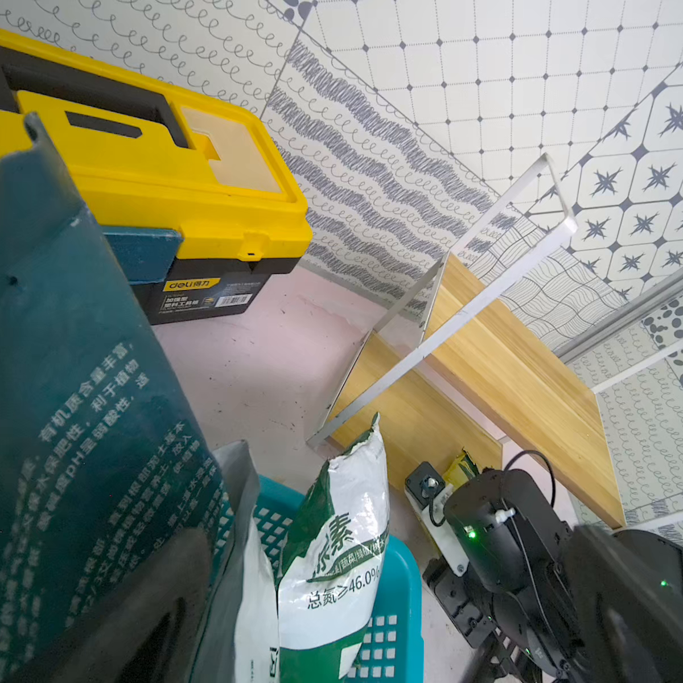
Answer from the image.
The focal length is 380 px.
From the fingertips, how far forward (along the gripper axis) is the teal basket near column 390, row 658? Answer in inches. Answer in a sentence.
Projected onto the approach axis, the distance from the fingertips to the teal basket near column 390, row 658 comes to 3.9 in.
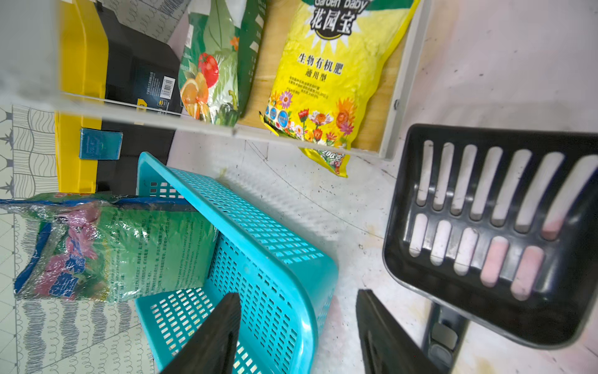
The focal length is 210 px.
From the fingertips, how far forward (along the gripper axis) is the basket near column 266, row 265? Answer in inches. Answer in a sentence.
Projected onto the approach axis, the distance from the fingertips to the basket near column 266, row 265 comes to 1.8 in.
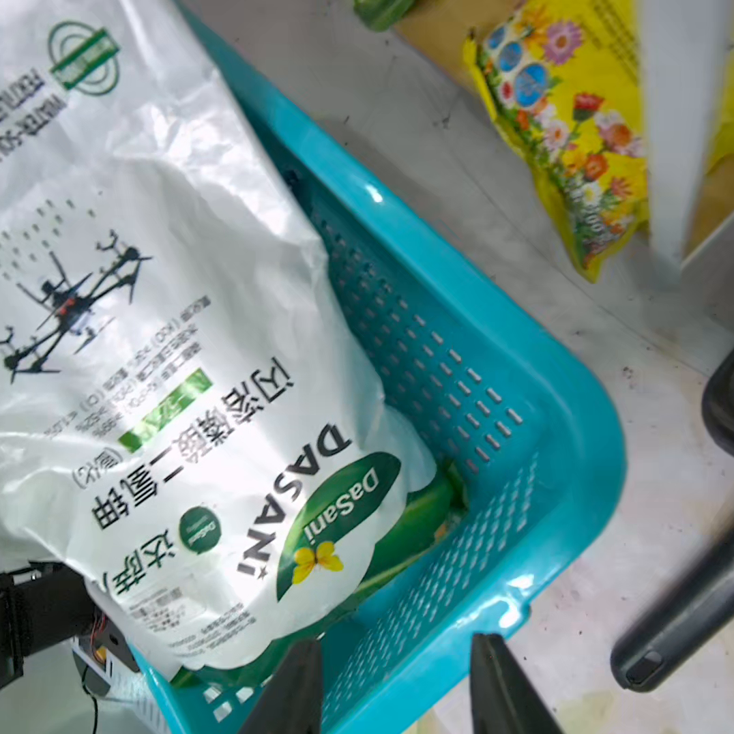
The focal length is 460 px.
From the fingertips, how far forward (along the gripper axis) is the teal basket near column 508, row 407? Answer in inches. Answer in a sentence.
Projected onto the approach axis, the distance from the fingertips to the teal basket near column 508, row 407 comes to 6.2 in.
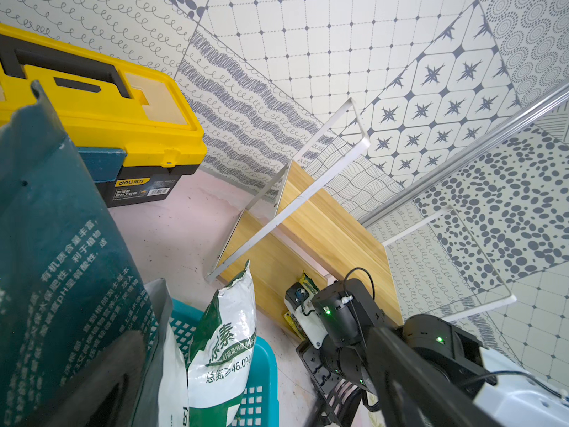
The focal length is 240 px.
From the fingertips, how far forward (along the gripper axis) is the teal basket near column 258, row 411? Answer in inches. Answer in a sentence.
Projected onto the approach axis, the distance from the fingertips to the teal basket near column 258, row 411 comes to 3.9 in.
